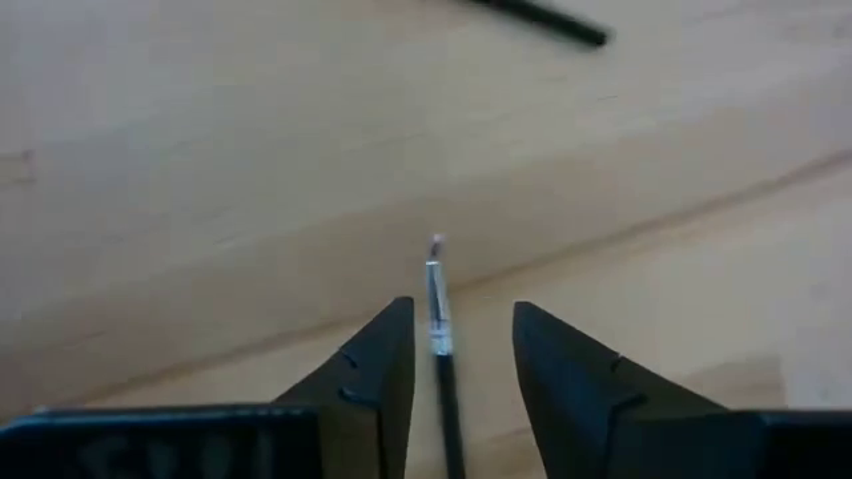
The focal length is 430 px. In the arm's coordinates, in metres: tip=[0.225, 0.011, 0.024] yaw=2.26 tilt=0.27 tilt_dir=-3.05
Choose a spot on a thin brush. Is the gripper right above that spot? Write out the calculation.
Thin brush: at (435, 300)
Where the gripper would land: (451, 296)
Gap right in the picture ≈ -0.005 m
Gap up in the picture ≈ -0.001 m
Picture right, in the arm's axes = (cos(yaw), sin(yaw)) = (cos(2.26), sin(2.26)) = (-0.636, 0.772)
Picture up, in the arm's axes = (-sin(yaw), cos(yaw)) = (-0.772, -0.636)
Move = gap right × picture right + gap up × picture up = -0.005 × (-0.636, 0.772) + (-0.001) × (-0.772, -0.636) = (0.004, -0.003) m
Target = tip + move = (0.225, 0.011) + (0.004, -0.003) = (0.229, 0.008) m
Distance to move = √(0.004² + (-0.003)²) = 0.005 m
Lined up (within 0.02 m)? 0.005 < 0.02, so yes
